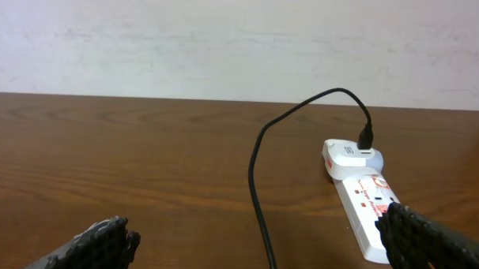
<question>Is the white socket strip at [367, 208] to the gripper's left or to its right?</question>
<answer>Right.</answer>
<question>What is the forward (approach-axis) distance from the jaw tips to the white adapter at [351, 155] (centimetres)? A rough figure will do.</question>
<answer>Looks like 25 centimetres.</answer>
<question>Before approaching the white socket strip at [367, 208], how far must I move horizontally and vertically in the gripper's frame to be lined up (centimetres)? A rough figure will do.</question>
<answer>It's 14 centimetres right and 12 centimetres down in the gripper's frame.</answer>
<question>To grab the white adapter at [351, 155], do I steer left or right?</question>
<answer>Right, judging by the image.</answer>
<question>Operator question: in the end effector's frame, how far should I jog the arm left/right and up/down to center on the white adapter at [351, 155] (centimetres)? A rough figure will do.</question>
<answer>In the gripper's own frame, pointing the fingers straight at the white adapter at [351, 155] calls for a shift of 15 centimetres right and 10 centimetres down.</answer>
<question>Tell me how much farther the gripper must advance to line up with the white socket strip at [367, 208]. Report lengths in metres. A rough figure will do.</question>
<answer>Looks like 0.16 metres.</answer>
